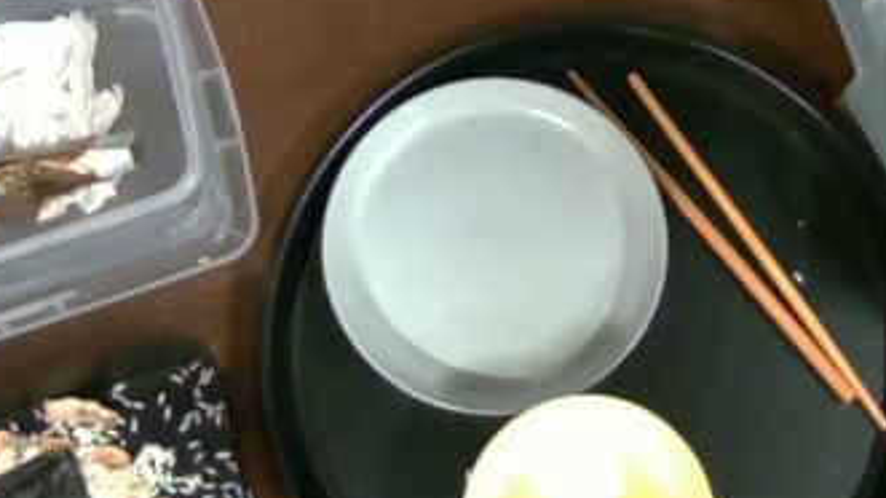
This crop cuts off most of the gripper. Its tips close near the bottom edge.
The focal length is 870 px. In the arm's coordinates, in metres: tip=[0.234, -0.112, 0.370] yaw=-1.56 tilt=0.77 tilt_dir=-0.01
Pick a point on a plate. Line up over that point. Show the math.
Plate: pixel (493, 226)
Going straight down, the gripper lands at: (504, 476)
Offset right in the image ≈ -0.008 m
Offset up in the image ≈ 0.135 m
Image right, in the arm's axes = (cos(yaw), sin(yaw)) = (cos(-1.56), sin(-1.56)) = (0.011, -1.000)
Image up, in the arm's axes = (-sin(yaw), cos(yaw)) = (1.000, 0.011)
Move = offset right × image right + offset up × image up = -0.008 × (0.011, -1.000) + 0.135 × (1.000, 0.011) = (0.135, 0.009) m
Target = tip + move = (0.234, -0.112) + (0.135, 0.009) = (0.369, -0.103) m
Length of the move = √(0.135² + 0.009²) = 0.135 m
Lined up already (within 0.02 m)? 0.135 ≥ 0.02, so no
